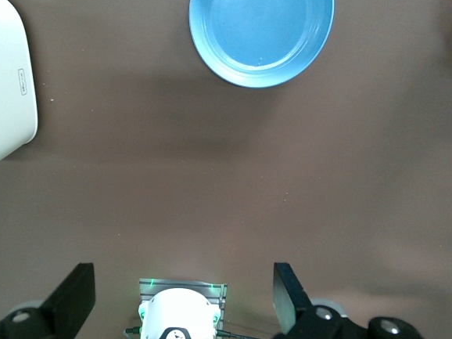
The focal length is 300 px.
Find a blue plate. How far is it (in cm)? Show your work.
Pixel: (261, 17)
Edge pixels: (190, 25), (331, 25)
Span in the image = 331 − 190 = 141 px
True span ≈ 19.5 cm
Depth = focal length × true span / span in the image = 300 × 19.5 / 141 = 41.5 cm
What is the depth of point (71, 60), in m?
0.47
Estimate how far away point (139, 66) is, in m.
0.47
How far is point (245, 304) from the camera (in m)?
0.70
